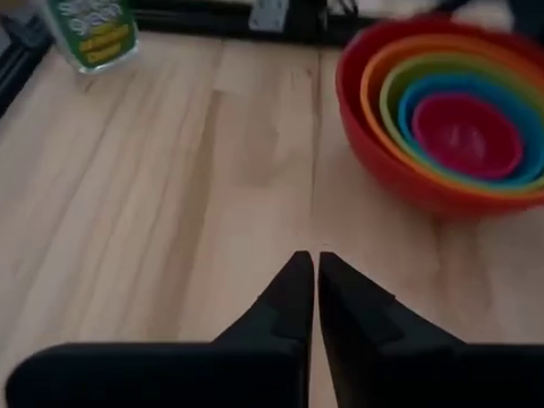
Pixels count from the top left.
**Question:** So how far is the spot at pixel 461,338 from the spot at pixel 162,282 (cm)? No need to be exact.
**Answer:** 28 centimetres

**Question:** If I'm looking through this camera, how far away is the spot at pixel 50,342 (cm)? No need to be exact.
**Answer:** 33 centimetres

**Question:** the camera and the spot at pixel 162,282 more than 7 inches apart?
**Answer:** yes

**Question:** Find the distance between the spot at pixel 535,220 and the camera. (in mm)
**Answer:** 393 millimetres

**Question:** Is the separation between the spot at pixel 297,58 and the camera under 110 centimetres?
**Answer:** yes

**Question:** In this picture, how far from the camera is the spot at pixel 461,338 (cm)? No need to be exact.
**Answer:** 33 centimetres

